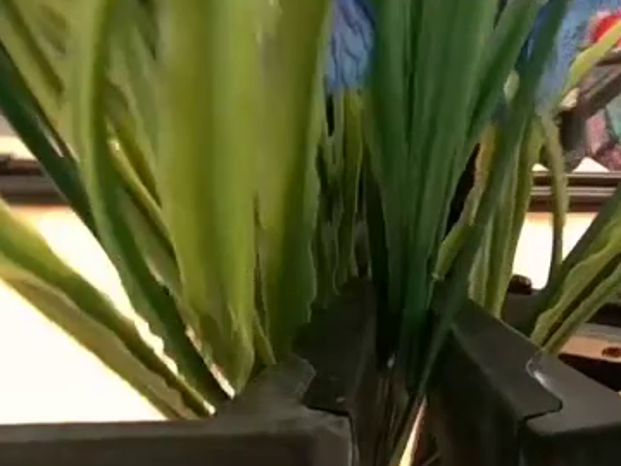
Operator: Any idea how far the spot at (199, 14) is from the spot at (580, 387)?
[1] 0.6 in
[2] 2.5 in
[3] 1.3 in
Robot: [2]
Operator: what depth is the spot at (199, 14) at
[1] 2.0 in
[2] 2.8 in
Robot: [2]
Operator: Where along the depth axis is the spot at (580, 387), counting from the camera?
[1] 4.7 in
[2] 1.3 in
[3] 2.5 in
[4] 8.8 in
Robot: [3]
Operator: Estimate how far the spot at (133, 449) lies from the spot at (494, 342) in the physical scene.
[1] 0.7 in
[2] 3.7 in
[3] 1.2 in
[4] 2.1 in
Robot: [4]
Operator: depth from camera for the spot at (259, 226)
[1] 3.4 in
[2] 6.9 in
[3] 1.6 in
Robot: [1]
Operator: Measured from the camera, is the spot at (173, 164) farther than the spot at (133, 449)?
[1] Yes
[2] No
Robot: [1]
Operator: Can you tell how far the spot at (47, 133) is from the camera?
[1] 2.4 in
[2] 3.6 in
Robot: [2]
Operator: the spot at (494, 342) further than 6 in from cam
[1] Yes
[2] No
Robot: [2]
